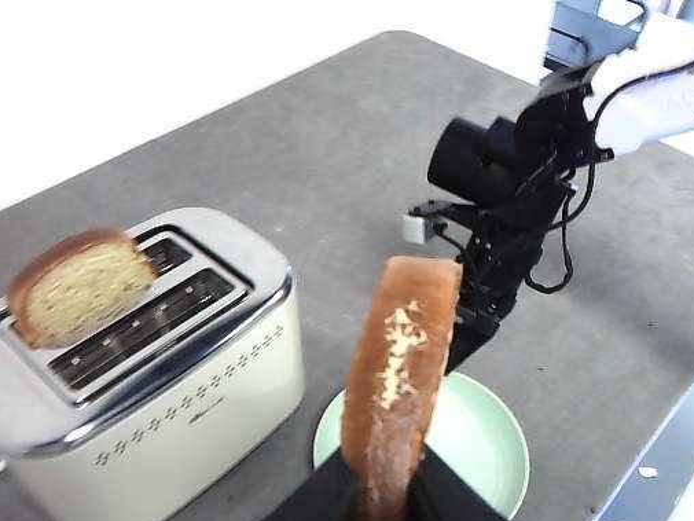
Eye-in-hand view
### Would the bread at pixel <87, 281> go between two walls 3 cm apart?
No

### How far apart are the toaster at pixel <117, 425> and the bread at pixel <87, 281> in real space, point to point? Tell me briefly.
11.7 cm or so.

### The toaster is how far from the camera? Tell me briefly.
41.9 cm, roughly.

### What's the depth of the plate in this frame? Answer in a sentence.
It's roughly 59.8 cm from the lens.

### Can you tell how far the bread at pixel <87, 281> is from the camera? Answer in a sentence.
I'd estimate 46.3 cm.

